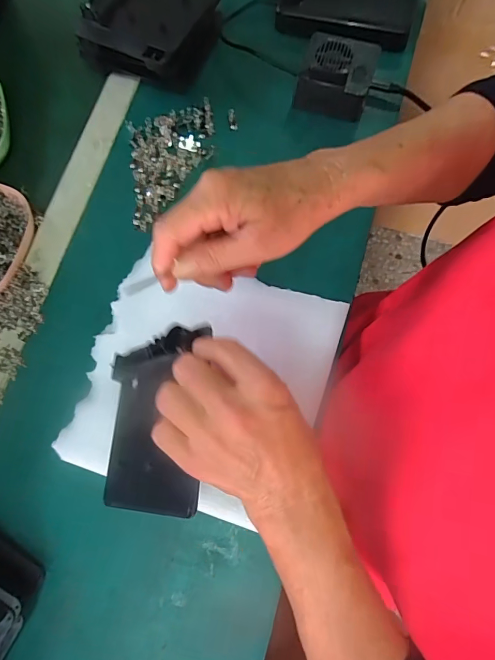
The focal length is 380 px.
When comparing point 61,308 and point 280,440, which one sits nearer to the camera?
point 280,440

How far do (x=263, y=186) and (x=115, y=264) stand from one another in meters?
0.217

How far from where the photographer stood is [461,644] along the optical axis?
19.0cm

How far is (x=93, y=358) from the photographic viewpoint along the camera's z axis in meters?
0.356

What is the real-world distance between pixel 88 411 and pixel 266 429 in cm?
20.6

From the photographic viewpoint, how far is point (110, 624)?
0.927 feet

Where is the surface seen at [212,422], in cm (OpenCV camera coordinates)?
(-2.0, 5.2, 20.5)

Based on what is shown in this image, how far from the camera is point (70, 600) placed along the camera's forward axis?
0.288m

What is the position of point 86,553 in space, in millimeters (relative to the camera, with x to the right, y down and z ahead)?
(-141, 196, 301)

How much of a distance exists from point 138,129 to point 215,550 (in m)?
0.447

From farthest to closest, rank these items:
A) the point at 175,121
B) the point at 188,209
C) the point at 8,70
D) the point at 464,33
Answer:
the point at 464,33
the point at 8,70
the point at 175,121
the point at 188,209

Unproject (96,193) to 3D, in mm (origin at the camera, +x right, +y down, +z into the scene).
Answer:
(-170, -148, 434)

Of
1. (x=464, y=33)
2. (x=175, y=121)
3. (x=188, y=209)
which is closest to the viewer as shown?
(x=188, y=209)

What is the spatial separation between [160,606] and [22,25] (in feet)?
2.363

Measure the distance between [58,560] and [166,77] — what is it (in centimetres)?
50.3

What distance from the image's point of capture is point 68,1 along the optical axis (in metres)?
0.717

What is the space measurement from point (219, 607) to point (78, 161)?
47.1 centimetres

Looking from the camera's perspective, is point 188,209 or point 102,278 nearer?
point 188,209

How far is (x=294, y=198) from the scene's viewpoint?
0.788ft

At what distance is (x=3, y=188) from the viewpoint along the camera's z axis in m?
0.407

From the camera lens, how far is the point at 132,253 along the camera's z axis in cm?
40.1

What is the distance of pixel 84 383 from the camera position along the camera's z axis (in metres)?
0.346

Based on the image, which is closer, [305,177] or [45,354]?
[305,177]
